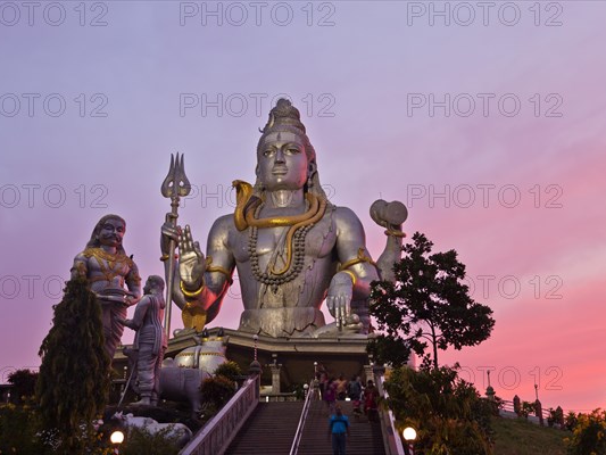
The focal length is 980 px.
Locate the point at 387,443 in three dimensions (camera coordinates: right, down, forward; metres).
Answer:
(1.37, 3.52, 15.96)

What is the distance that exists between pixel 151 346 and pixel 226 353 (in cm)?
885

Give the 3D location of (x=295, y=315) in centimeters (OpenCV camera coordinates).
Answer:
(-25, 276, 3058)

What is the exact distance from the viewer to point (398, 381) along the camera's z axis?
16.8 m

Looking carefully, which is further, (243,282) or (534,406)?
(243,282)

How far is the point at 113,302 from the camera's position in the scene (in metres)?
21.3

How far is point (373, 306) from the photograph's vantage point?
21.4 metres

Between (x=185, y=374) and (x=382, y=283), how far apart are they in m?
4.84

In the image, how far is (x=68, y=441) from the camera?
13.6 m

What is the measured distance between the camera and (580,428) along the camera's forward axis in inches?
667

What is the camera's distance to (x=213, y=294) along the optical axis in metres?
31.6

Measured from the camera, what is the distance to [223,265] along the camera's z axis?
32.1 metres

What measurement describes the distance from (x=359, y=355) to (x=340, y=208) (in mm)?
5965

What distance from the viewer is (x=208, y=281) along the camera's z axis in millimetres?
31637

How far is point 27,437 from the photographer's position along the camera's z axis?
1333cm

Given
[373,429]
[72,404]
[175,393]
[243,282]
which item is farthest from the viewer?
[243,282]

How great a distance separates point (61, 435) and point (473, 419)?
7.34 m

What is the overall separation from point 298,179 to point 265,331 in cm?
519

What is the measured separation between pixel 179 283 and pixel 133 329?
9962mm

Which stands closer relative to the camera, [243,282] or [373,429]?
[373,429]

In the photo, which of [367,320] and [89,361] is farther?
[367,320]

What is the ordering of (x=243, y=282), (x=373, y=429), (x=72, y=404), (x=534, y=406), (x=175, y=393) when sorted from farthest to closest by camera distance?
(x=243, y=282), (x=534, y=406), (x=175, y=393), (x=373, y=429), (x=72, y=404)

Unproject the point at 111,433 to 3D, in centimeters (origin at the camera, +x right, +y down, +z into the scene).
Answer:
(-298, 322, 1518)
